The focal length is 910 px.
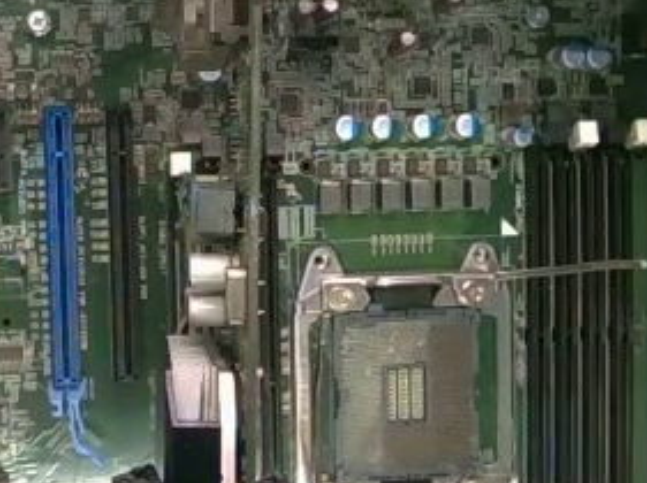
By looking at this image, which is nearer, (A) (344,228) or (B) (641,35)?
(A) (344,228)

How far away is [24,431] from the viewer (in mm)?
292

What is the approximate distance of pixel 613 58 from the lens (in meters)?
0.335

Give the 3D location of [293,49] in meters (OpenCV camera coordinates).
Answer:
(-0.010, -0.065, 0.306)

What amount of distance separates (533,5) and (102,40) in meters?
0.149

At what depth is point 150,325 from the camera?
29.9 centimetres

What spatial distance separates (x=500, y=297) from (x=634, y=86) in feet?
0.288

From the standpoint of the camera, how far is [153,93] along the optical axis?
29.7 cm

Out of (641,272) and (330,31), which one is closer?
(330,31)

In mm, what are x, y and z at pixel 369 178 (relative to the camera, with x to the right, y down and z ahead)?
(15, -22, 316)

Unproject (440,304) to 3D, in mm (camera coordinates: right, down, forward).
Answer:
(39, 22, 323)

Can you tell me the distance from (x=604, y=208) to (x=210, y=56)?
148 mm

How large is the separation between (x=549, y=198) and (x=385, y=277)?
63 mm

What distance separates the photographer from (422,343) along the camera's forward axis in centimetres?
32.3

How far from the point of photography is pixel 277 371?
31.2 cm

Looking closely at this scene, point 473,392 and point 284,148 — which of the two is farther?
point 473,392

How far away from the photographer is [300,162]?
0.309m

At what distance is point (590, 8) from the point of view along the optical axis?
33.3 cm

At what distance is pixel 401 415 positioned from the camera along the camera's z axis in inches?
12.69

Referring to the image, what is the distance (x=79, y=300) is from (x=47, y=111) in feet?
0.207

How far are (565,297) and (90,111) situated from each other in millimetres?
175
